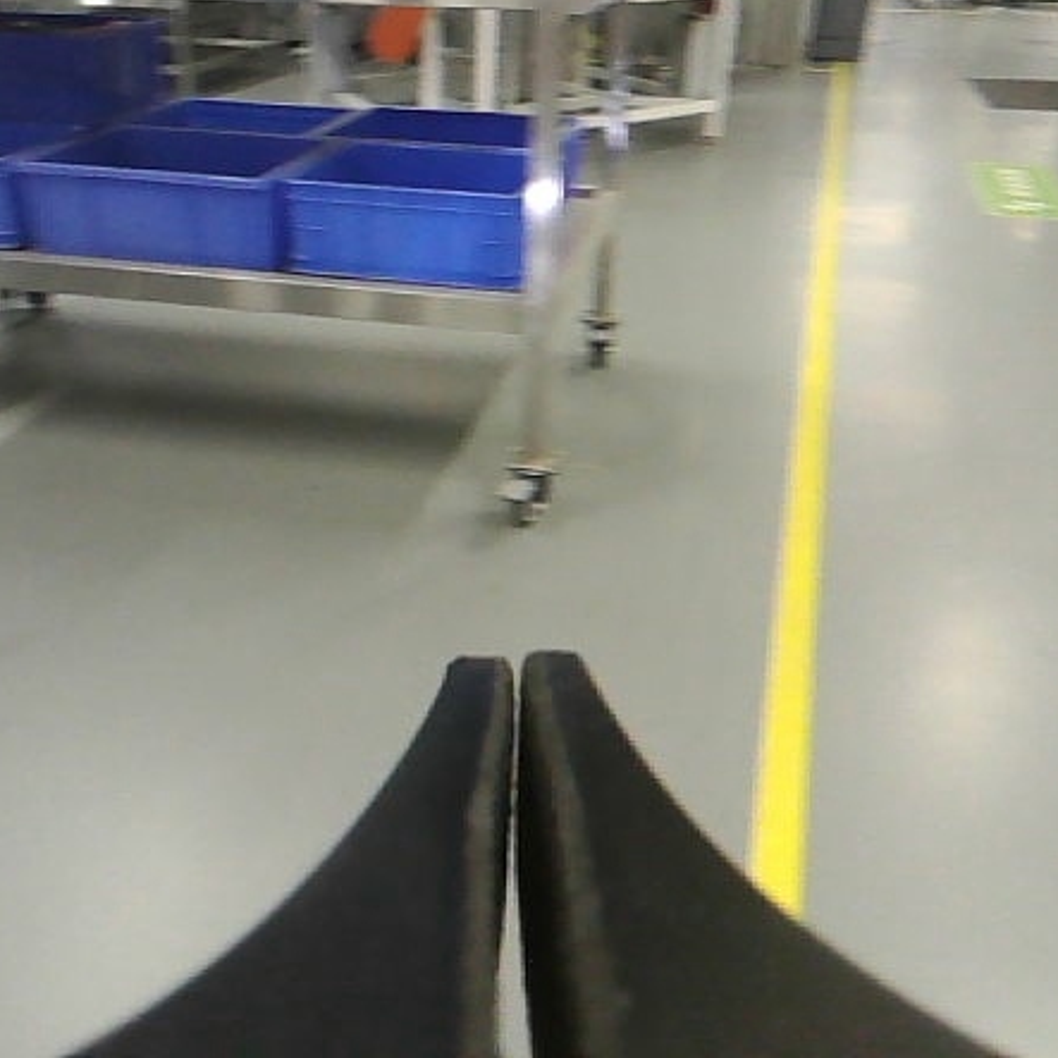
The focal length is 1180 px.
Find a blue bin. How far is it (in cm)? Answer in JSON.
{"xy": [139, 192], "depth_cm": 204.5}
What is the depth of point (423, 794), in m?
0.088
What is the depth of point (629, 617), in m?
1.787
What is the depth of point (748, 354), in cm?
276.6
